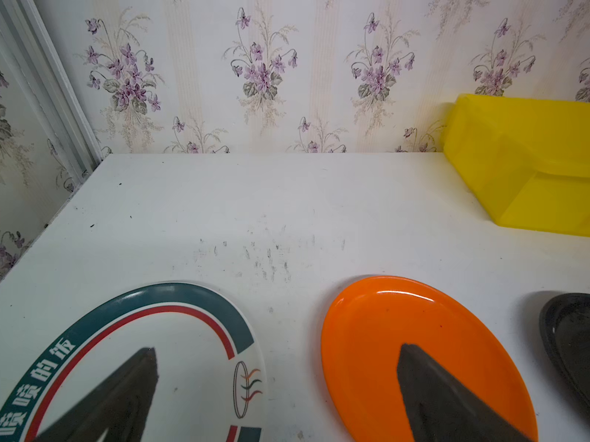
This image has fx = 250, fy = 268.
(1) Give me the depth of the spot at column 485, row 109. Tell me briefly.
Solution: Close to 18.4 in.
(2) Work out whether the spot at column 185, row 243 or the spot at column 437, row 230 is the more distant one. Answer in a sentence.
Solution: It would be the spot at column 437, row 230.
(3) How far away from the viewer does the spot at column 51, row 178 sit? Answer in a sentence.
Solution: It's about 14.6 in away.
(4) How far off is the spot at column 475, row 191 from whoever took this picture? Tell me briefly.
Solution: 15.7 in from the camera.
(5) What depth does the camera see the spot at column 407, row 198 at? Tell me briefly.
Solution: Estimated at 15.3 in.
